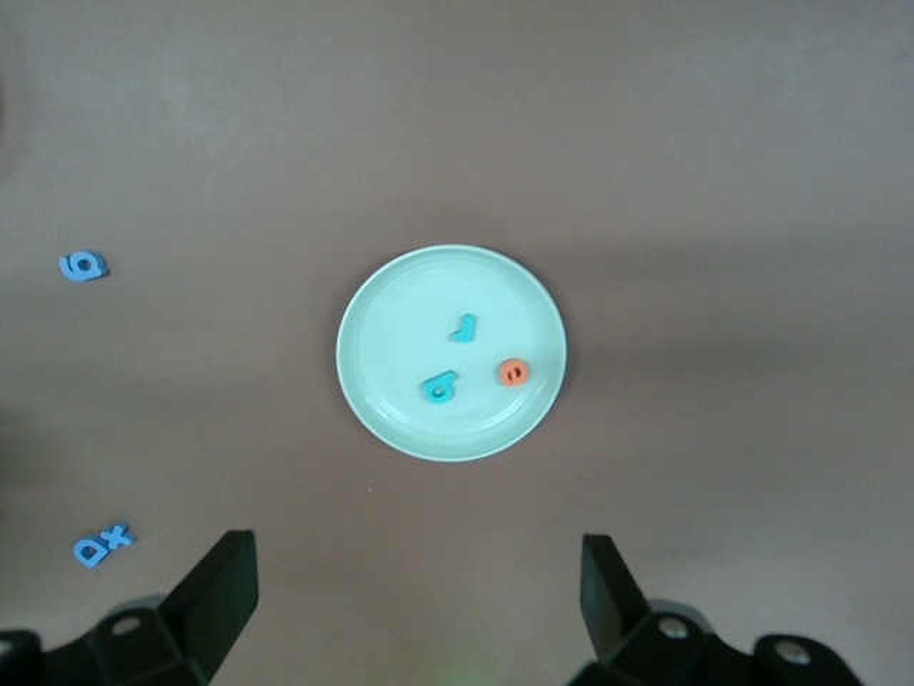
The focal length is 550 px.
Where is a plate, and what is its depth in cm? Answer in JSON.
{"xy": [433, 327], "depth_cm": 49.1}
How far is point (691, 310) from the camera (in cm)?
49.5
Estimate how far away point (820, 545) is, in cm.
57.5
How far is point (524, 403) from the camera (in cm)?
50.8
